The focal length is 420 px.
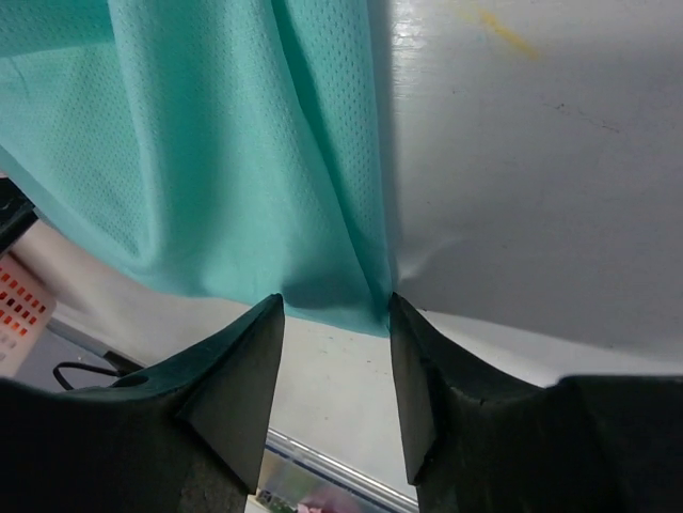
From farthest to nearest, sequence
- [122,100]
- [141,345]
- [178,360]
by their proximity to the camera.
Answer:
[141,345], [122,100], [178,360]

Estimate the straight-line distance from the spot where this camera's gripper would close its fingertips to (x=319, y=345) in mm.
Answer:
73

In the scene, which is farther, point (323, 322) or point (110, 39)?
point (323, 322)

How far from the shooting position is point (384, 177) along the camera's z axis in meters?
0.114

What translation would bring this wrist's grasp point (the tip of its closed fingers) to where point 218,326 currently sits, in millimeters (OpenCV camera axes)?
(-80, 28, 122)

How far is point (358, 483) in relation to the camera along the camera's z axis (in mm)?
400

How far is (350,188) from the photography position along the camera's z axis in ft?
0.368

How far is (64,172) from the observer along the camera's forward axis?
0.437 ft

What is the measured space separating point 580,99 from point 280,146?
2.57 inches

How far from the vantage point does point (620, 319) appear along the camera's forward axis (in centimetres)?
11.0

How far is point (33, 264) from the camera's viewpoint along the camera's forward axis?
0.401 m

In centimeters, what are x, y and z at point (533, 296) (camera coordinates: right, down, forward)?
(5.2, 1.2, 11.9)

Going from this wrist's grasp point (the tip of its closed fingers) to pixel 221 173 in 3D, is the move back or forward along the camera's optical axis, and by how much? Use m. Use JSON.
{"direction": "back", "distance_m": 0.026}

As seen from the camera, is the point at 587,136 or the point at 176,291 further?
the point at 176,291

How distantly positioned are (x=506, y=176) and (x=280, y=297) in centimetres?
8.2

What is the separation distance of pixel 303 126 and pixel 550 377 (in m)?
0.116

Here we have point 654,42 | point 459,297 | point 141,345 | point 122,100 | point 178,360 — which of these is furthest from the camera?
point 141,345

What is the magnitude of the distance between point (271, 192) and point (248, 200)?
0.043 feet

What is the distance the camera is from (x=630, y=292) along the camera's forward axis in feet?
0.336

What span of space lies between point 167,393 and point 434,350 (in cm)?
5.6

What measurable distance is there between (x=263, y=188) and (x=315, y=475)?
0.431m

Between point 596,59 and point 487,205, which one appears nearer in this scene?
point 596,59

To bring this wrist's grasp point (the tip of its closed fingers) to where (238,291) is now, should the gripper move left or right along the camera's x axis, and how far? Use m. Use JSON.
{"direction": "left", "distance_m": 0.040}

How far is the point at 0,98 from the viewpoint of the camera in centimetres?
12.3

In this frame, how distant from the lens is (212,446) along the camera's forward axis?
75 millimetres

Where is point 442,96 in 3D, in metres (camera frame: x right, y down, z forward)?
(0.020, -0.034, 0.090)

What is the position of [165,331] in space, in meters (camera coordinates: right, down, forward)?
(-0.151, 0.064, 0.343)
